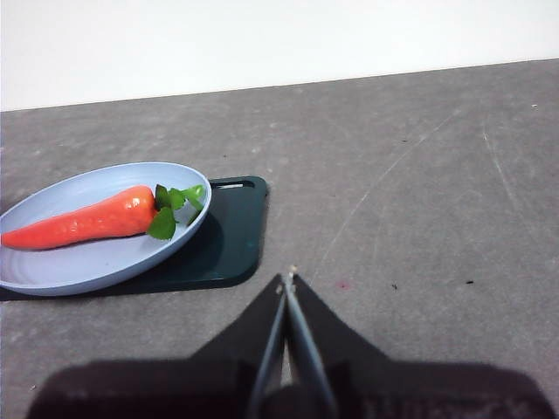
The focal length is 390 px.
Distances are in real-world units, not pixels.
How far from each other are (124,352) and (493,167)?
386mm

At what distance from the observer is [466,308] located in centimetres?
26.7

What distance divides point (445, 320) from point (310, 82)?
1.923 feet

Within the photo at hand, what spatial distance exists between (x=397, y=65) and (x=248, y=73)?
27.7 cm

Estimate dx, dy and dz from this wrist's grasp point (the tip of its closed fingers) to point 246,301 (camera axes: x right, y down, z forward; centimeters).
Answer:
(-3.1, 4.1, 17.4)

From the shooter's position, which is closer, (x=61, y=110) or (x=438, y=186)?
(x=438, y=186)

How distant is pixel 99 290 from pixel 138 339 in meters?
0.068

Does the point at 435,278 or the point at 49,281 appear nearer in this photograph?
the point at 435,278

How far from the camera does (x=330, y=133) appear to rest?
539 mm

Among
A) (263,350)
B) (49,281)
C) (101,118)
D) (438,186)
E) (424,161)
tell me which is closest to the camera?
(263,350)

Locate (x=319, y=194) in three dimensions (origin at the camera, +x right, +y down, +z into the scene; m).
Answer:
(0.034, -0.015, 0.410)

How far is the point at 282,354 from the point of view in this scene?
118mm

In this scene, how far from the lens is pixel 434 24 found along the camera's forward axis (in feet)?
2.242

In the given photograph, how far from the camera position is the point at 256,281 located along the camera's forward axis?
1.026 feet

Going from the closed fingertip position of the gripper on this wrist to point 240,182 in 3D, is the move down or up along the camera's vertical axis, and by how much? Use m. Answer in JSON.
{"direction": "up", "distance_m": 0.059}

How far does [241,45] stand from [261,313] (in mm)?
703

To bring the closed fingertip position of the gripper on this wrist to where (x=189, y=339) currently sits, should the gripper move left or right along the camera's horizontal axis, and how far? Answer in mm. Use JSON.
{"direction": "left", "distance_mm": 68}

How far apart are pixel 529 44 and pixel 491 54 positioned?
64 millimetres

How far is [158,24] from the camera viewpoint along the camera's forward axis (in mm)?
705

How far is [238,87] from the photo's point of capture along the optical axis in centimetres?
76.2

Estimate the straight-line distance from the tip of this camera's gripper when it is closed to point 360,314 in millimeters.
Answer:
165

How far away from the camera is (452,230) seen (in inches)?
13.23

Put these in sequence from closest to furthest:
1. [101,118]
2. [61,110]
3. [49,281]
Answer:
[49,281] < [101,118] < [61,110]

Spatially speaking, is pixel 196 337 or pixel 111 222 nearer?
pixel 196 337

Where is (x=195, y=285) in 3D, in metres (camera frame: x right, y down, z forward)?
(-0.073, 0.061, 0.314)

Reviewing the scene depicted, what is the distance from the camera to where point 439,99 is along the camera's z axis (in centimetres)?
60.1

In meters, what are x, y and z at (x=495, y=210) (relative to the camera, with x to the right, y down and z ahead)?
(0.186, 0.002, 0.353)
